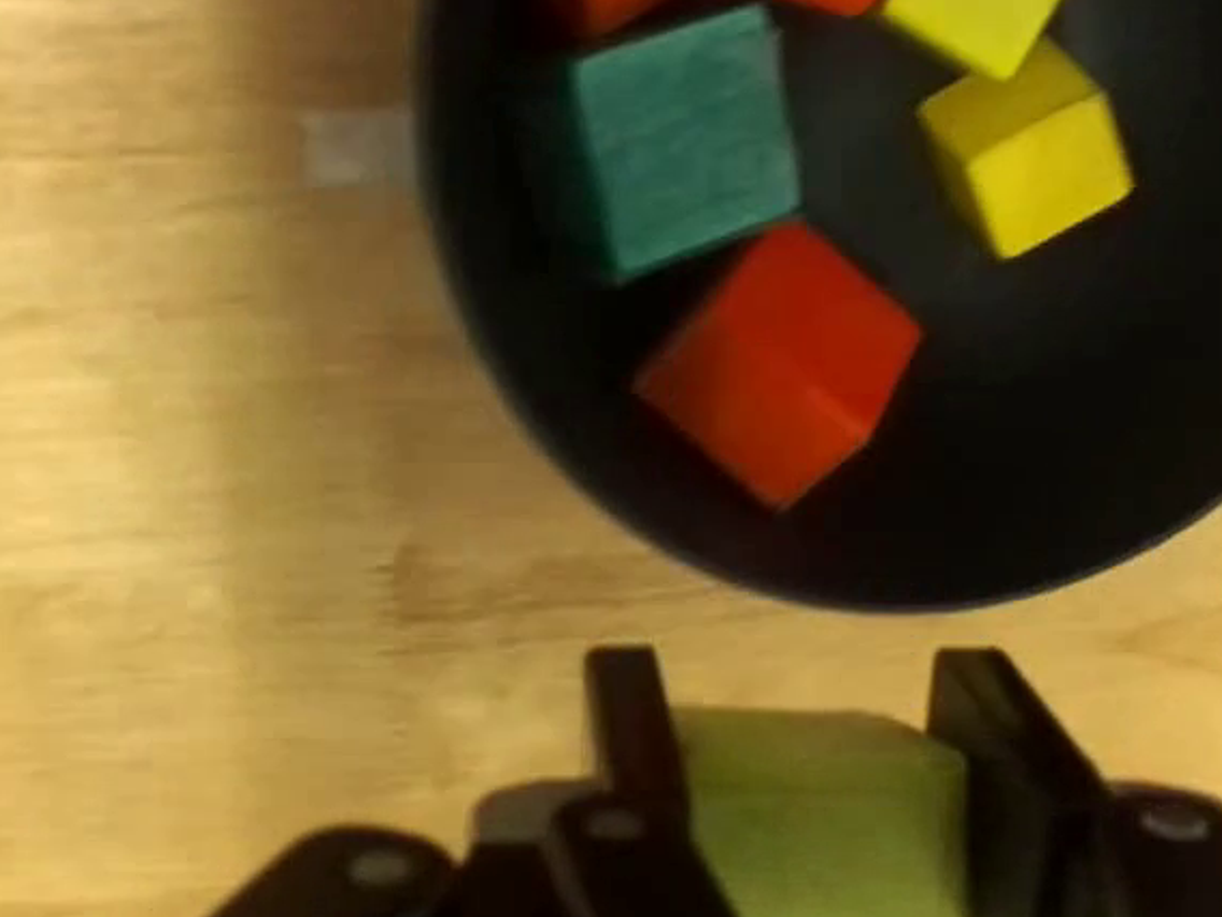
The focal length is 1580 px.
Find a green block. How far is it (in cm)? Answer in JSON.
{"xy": [689, 147], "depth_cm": 27.1}
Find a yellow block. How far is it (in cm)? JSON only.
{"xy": [822, 877], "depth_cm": 15.0}
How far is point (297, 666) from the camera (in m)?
0.33
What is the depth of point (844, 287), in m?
0.29
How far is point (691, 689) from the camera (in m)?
0.35
